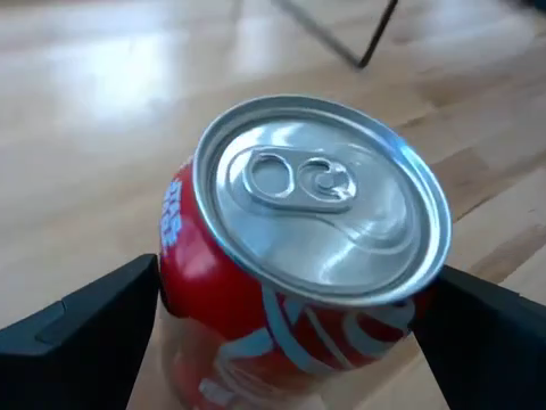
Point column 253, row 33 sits 13.6 in from the camera.
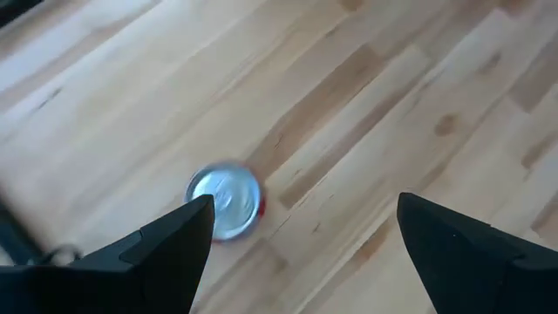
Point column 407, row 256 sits 13.0 in from the camera.
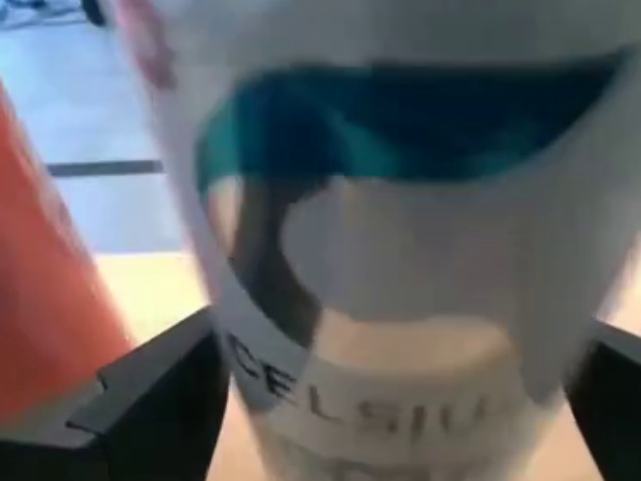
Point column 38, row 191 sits 4.5 in from the camera.
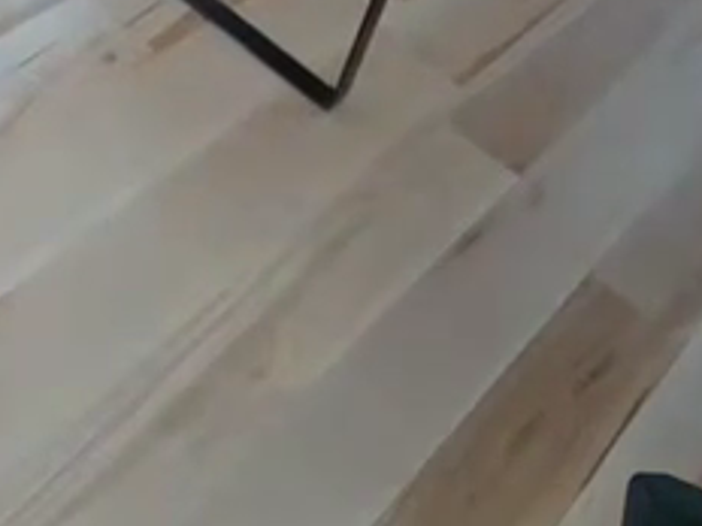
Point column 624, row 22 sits 19.3 in from the camera.
